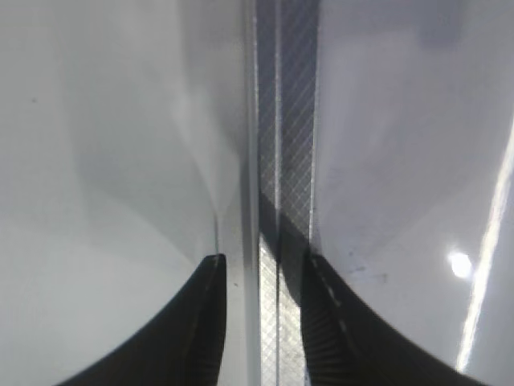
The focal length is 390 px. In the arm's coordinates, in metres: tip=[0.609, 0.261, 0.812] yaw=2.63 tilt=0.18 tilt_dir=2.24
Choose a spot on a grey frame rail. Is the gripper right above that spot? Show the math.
Grey frame rail: at (252, 177)
Spot straight below the gripper: (257, 265)
Error right in the picture ≈ -0.002 m
Error up in the picture ≈ 0.031 m
Picture right, in the arm's axes = (cos(yaw), sin(yaw)) = (cos(2.63), sin(2.63)) = (-0.872, 0.490)
Picture up, in the arm's axes = (-sin(yaw), cos(yaw)) = (-0.490, -0.872)
Move = error right × picture right + error up × picture up = -0.002 × (-0.872, 0.490) + 0.031 × (-0.490, -0.872) = (-0.013, -0.028) m
New position = tip + move = (0.609, 0.261) + (-0.013, -0.028) = (0.596, 0.233) m
Length of the move = √((-0.013)² + (-0.028)²) = 0.031 m
Lined up (within 0.02 m)? 0.031 ≥ 0.02, so no
